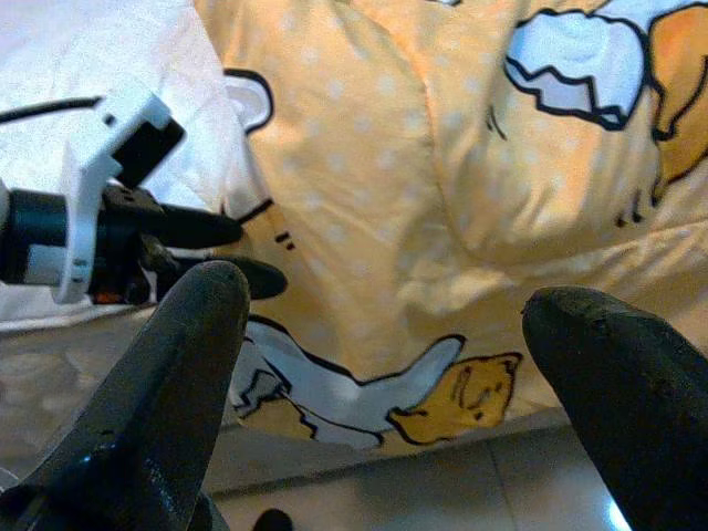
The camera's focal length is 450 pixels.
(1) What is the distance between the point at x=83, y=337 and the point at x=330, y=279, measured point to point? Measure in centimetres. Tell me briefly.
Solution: 21.6 cm or so.
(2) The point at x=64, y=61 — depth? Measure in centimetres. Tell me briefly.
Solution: Maybe 46.3 cm.
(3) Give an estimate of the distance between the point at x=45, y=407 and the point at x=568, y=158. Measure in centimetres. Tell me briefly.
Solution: roughly 51.8 cm
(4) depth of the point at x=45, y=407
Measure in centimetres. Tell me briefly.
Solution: The point at x=45, y=407 sits about 44.1 cm away.
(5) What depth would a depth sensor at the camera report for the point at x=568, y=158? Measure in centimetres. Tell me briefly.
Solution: I'd estimate 30.1 cm.
